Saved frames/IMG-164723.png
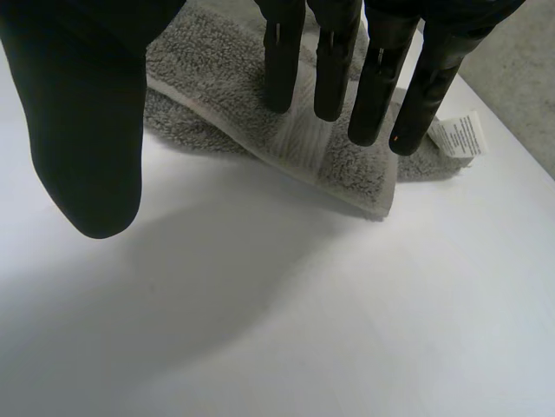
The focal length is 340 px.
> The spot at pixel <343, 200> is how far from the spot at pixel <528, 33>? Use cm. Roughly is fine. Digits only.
46
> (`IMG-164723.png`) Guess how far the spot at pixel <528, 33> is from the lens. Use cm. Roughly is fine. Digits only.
53
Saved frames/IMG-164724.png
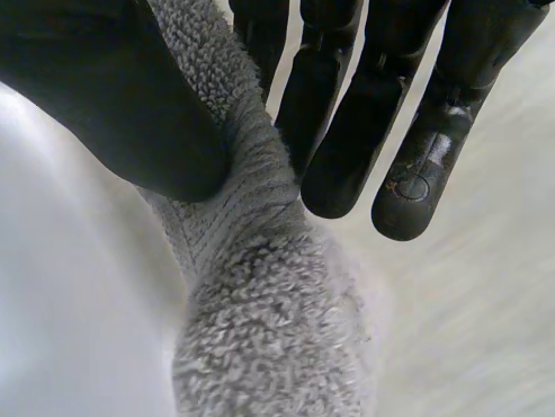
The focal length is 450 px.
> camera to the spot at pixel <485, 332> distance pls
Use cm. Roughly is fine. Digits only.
53
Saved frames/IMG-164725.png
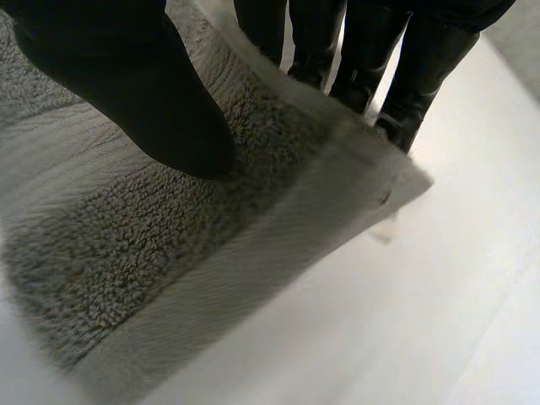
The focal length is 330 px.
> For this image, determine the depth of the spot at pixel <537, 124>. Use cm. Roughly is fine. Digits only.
48
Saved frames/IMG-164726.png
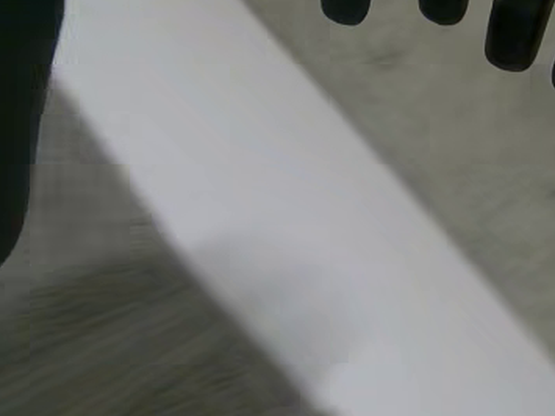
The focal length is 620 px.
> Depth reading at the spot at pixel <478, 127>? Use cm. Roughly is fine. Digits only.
57
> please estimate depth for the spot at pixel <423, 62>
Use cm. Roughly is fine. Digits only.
58
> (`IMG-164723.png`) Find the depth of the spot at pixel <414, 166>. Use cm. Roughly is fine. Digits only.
42
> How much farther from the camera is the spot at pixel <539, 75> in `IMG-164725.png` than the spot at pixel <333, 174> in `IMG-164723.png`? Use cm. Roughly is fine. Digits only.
13
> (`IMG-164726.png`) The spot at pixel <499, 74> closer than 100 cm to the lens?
Yes
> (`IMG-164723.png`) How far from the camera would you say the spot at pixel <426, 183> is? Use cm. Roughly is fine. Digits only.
42
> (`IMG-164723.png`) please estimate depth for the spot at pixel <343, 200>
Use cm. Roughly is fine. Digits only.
36
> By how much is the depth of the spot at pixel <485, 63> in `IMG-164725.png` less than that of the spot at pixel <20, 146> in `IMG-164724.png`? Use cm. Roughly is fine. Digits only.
16
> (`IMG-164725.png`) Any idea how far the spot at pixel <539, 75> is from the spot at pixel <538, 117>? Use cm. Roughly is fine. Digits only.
6
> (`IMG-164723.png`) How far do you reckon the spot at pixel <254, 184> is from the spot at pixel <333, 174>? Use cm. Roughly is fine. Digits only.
8
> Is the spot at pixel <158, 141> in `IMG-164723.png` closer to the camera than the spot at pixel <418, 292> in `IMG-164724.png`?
Yes
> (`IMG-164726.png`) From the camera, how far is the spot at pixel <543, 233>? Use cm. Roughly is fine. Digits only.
56
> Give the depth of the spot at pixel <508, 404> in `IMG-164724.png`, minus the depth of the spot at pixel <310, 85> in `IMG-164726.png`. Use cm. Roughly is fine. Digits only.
-10
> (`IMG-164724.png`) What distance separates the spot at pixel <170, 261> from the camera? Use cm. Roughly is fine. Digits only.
61
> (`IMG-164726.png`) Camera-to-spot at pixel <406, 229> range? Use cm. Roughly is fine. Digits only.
56
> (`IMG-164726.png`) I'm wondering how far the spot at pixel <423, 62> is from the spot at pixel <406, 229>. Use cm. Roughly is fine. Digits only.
16
